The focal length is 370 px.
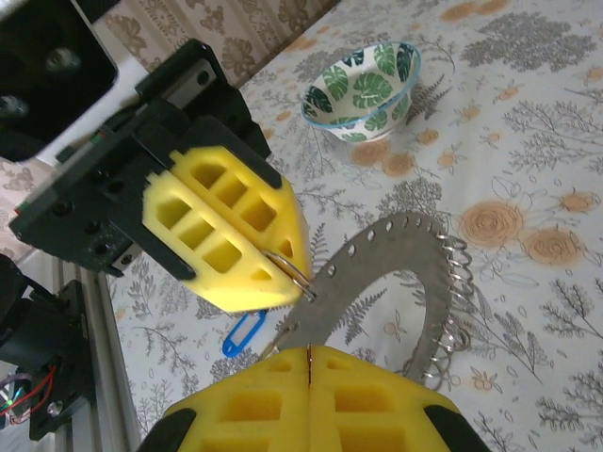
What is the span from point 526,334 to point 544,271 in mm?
43

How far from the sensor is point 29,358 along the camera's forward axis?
0.369 m

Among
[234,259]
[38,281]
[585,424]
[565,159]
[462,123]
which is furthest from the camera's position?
[38,281]

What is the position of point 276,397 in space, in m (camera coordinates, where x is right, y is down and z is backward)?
(-0.005, 0.033, -0.070)

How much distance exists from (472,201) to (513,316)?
95mm

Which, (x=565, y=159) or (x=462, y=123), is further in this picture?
(x=462, y=123)

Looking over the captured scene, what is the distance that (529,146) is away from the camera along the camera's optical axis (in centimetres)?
28.5

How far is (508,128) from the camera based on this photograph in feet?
1.002

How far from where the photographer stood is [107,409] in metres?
0.332

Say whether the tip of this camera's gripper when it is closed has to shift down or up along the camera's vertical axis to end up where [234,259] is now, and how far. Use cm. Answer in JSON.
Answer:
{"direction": "up", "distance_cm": 2.4}

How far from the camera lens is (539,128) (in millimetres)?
290

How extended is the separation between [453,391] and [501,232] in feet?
0.372

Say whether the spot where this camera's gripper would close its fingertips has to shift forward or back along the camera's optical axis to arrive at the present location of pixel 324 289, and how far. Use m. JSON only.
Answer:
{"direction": "forward", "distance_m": 0.037}

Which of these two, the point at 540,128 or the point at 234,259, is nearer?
the point at 234,259

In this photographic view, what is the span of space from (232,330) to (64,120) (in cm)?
23.1

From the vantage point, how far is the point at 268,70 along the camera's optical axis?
2.048 feet

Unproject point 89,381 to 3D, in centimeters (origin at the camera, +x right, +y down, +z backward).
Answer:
(-21.0, 15.3, -35.6)

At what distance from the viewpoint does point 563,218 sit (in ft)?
0.785

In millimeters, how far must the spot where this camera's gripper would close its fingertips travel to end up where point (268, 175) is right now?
67

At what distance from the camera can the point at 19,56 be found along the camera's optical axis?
91mm

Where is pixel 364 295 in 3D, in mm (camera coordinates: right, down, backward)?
(45, 52, -276)

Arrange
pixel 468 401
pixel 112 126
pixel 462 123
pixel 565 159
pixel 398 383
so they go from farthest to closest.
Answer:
pixel 462 123
pixel 565 159
pixel 468 401
pixel 112 126
pixel 398 383

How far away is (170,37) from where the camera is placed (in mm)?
614

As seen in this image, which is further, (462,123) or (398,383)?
(462,123)

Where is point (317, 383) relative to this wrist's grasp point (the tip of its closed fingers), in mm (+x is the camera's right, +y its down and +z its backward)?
(1, -5, 22)

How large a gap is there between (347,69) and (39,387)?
46.0 cm
